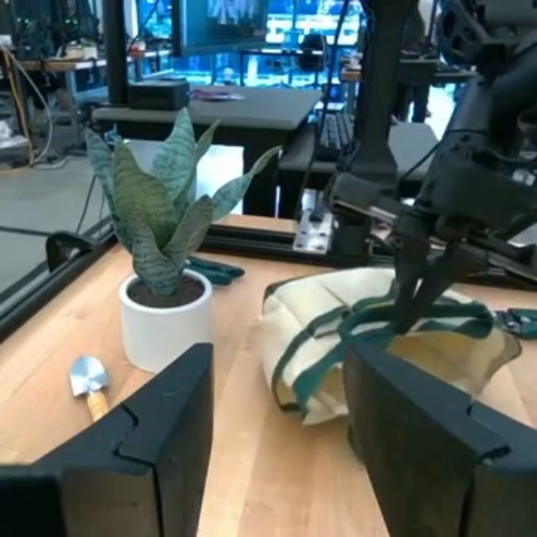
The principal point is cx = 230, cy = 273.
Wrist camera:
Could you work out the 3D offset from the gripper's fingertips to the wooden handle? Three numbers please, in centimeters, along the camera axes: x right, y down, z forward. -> (-13.1, 9.2, 32.3)
